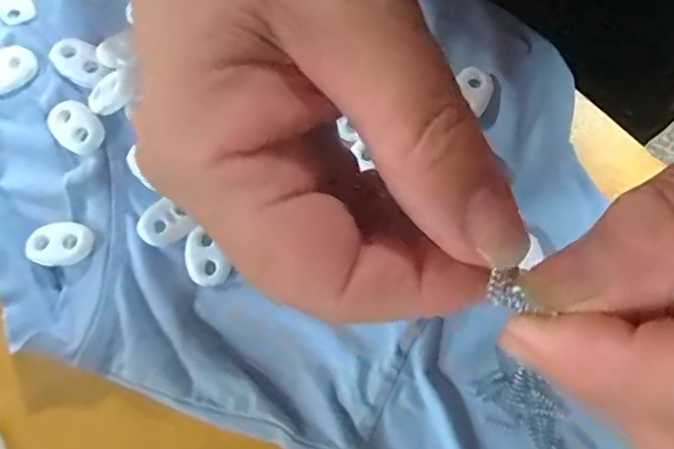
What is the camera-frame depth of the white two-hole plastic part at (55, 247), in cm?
20.5
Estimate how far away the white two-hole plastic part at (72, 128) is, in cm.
21.4
